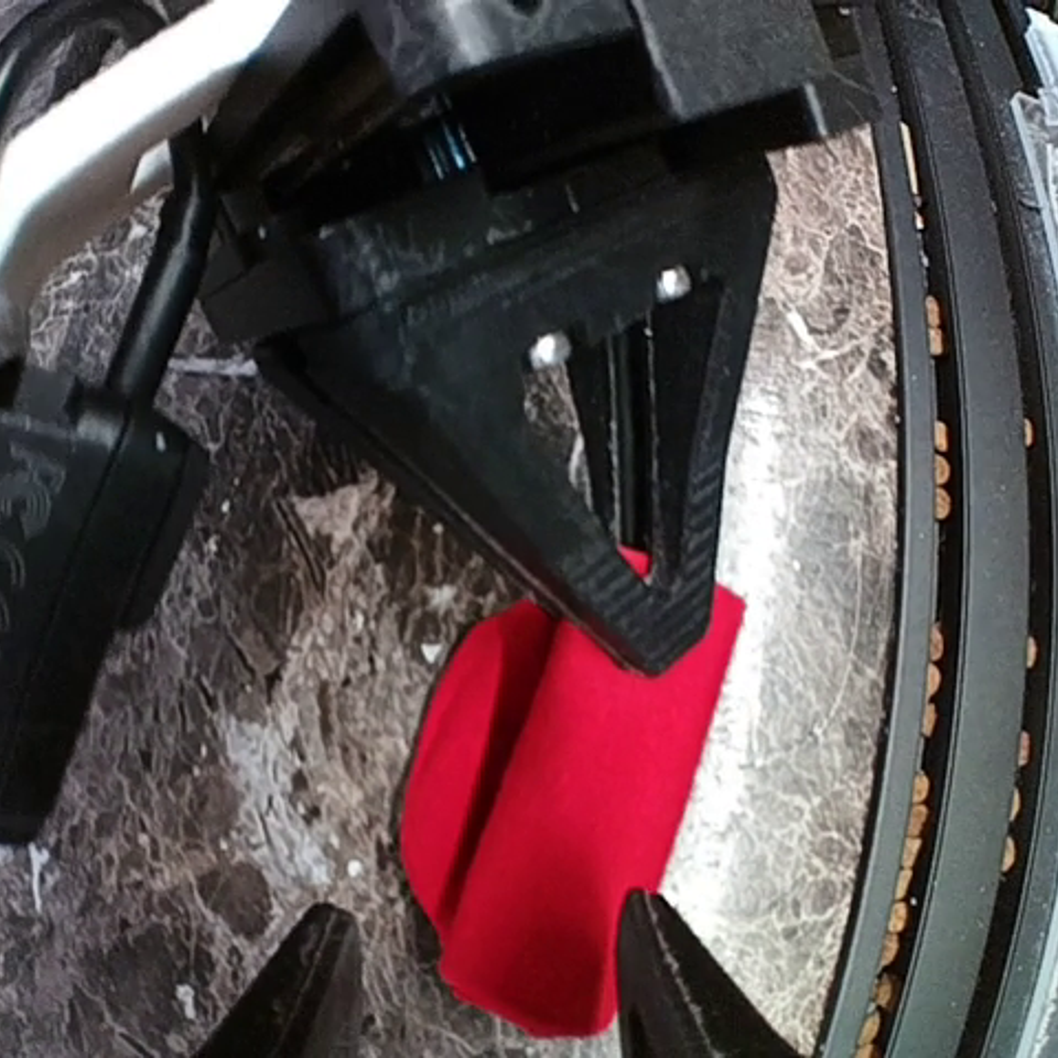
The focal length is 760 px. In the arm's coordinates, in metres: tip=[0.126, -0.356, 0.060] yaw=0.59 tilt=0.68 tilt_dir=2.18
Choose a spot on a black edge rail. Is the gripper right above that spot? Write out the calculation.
Black edge rail: at (970, 754)
Going straight down, the gripper lands at: (489, 888)
Gap right in the image ≈ 0.109 m
Gap up in the image ≈ 0.012 m
Image right, in the arm's axes = (cos(yaw), sin(yaw)) = (cos(0.59), sin(0.59)) = (0.831, 0.556)
Image up, in the arm's axes = (-sin(yaw), cos(yaw)) = (-0.556, 0.831)
Move = gap right × image right + gap up × image up = 0.109 × (0.831, 0.556) + 0.012 × (-0.556, 0.831) = (0.084, 0.071) m
Target = tip + move = (0.126, -0.356) + (0.084, 0.071) = (0.210, -0.285) m
Length of the move = √(0.084² + 0.071²) = 0.110 m
Lined up (within 0.02 m)? 0.110 ≥ 0.02, so no
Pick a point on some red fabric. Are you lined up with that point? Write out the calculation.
Red fabric: at (556, 761)
Going straight down, the gripper lands at: (489, 888)
Gap right in the image ≈ 0.012 m
Gap up in the image ≈ 0.021 m
Image right, in the arm's axes = (cos(yaw), sin(yaw)) = (cos(0.59), sin(0.59)) = (0.831, 0.556)
Image up, in the arm's axes = (-sin(yaw), cos(yaw)) = (-0.556, 0.831)
Move = gap right × image right + gap up × image up = 0.012 × (0.831, 0.556) + 0.021 × (-0.556, 0.831) = (-0.002, 0.024) m
Target = tip + move = (0.126, -0.356) + (-0.002, 0.024) = (0.124, -0.332) m
Length of the move = √((-0.002)² + 0.024²) = 0.024 m
Lined up (within 0.02 m)? 0.024 ≥ 0.02, so no
